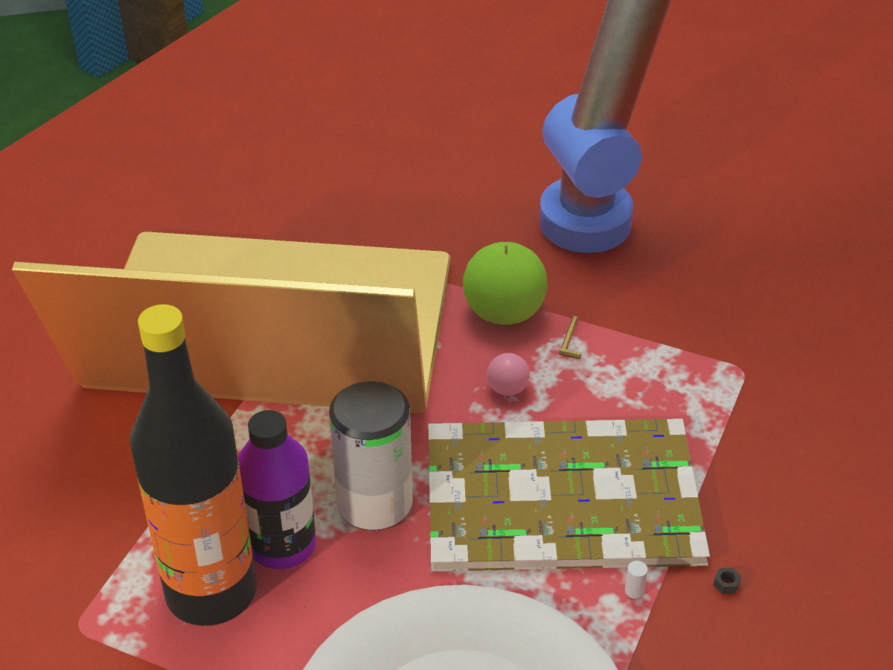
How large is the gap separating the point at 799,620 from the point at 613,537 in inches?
6.46

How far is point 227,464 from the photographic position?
106.4 cm

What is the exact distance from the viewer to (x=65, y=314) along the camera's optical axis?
1238mm

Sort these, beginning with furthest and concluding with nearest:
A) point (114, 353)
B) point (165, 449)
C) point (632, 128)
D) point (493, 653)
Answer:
point (632, 128)
point (114, 353)
point (493, 653)
point (165, 449)

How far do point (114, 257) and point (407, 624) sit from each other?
0.567m

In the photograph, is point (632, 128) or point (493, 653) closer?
point (493, 653)

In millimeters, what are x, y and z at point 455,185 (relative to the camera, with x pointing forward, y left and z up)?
(1594, -9, 165)

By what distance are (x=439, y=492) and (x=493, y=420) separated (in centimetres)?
11.0

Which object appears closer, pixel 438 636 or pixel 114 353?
pixel 438 636

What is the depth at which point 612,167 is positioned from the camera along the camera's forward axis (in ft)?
4.735

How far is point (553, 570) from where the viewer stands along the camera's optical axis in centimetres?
120.4

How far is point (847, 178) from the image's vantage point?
5.254 ft

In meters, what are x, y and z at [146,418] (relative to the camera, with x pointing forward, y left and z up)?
(1.033, 0.215, -0.059)

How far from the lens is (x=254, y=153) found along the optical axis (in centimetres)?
163.9

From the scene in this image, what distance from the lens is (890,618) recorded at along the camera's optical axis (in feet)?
3.836

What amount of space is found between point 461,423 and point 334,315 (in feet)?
0.612

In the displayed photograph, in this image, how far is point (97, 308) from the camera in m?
1.223
